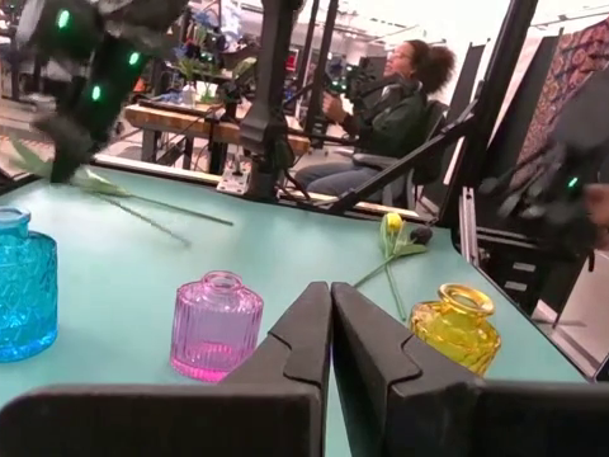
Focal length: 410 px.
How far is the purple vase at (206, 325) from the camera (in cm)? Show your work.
Physical size ≈ 6.6 cm
Edges: (175, 321), (258, 332)
Size in pixels = √((258 - 175)² + (332 - 321)²) = 84 px
Distance from the camera = focal length · physical size / size in pixels = 410 · 6.6 / 84 = 32.2 cm
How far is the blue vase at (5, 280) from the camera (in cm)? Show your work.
Physical size ≈ 11.7 cm
Edges: (5, 207), (5, 361)
Size in pixels = 361 - 207 = 154 px
Distance from the camera = focal length · physical size / size in pixels = 410 · 11.7 / 154 = 31.1 cm
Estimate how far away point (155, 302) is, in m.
0.421
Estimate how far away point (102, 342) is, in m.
0.354
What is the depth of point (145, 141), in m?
1.861
